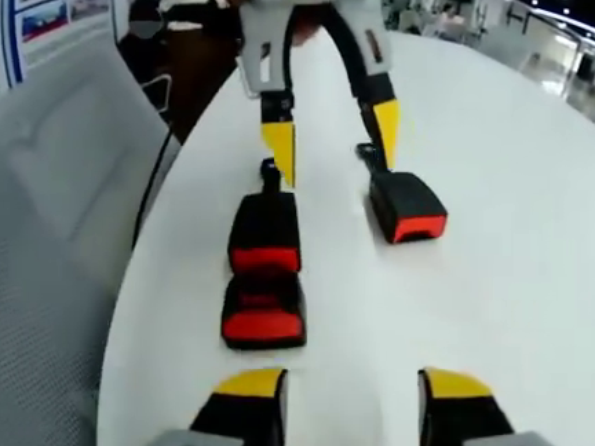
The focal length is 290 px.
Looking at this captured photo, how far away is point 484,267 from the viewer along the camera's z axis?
0.201 meters

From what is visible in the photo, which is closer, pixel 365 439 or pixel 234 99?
pixel 365 439

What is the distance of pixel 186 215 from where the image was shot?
10.26 inches

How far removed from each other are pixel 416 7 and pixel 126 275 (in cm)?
581.3

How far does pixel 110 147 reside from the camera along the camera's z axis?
0.256m

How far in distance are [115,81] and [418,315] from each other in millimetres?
386

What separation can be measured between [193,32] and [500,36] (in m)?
1.584

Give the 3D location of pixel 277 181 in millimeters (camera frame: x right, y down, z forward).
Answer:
(-19, -39, 271)

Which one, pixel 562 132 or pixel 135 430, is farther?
pixel 562 132

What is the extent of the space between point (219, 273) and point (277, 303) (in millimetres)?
74

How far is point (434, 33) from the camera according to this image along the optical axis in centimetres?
393.2

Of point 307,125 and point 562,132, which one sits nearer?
point 307,125

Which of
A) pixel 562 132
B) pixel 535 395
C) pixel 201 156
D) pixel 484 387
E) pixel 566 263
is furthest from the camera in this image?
pixel 562 132

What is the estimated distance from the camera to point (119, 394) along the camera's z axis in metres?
0.143

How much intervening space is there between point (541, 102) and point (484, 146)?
1.957 ft

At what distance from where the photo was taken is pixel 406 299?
7.37 inches

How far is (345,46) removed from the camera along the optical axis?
0.176 meters

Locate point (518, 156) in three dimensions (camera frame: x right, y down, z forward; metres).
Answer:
(0.322, -0.107, 0.333)

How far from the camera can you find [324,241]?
0.229 m

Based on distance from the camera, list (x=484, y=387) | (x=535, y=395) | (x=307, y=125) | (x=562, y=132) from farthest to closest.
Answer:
(x=562, y=132), (x=307, y=125), (x=535, y=395), (x=484, y=387)

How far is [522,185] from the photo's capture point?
0.923ft

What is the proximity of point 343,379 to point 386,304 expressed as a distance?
6.0 cm

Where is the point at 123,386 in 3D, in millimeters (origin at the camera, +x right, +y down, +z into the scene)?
(-123, 105, 148)
